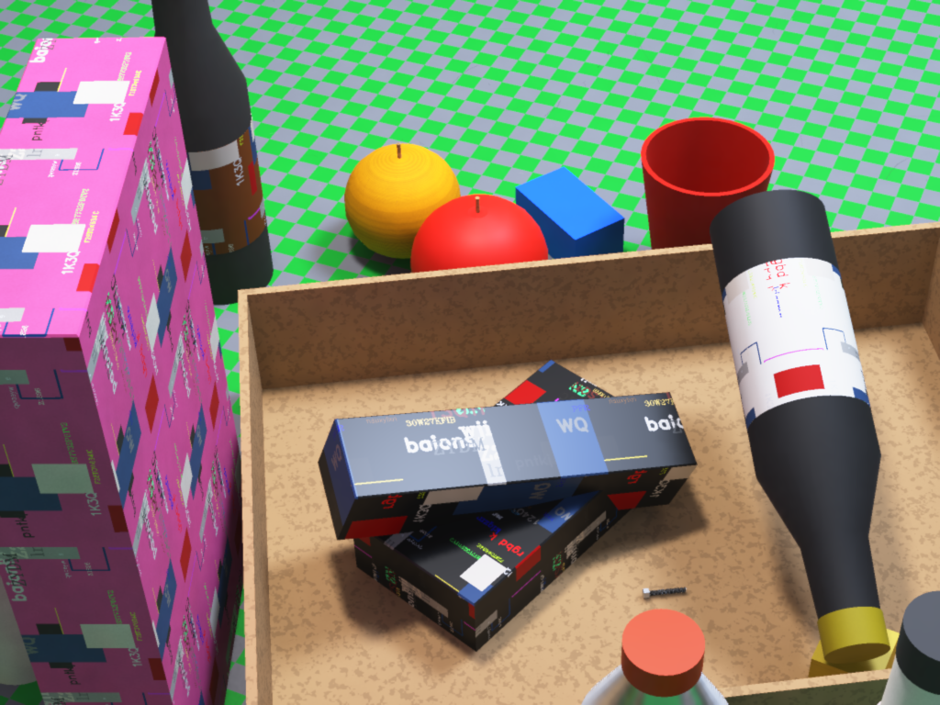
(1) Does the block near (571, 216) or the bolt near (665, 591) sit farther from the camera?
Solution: The block
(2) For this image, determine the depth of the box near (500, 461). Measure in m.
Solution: 0.820 m
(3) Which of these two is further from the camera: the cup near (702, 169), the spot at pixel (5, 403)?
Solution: The cup near (702, 169)
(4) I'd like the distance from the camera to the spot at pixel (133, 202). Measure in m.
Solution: 0.629 m
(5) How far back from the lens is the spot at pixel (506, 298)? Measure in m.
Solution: 0.938 m
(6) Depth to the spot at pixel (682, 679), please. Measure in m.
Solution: 0.598 m
